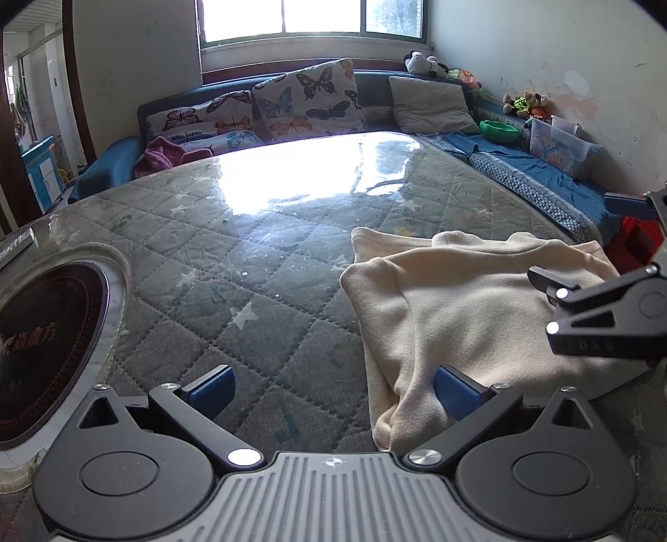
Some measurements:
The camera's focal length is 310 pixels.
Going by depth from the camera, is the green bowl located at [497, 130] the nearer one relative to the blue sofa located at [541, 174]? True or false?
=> false
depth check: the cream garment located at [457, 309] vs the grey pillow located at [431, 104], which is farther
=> the grey pillow
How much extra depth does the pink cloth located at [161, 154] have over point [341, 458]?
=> 106 centimetres
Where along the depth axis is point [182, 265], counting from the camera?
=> 25 centimetres
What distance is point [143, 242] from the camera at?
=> 28 centimetres
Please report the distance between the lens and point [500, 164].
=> 129 centimetres
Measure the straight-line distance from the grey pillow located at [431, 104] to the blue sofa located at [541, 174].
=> 88 centimetres
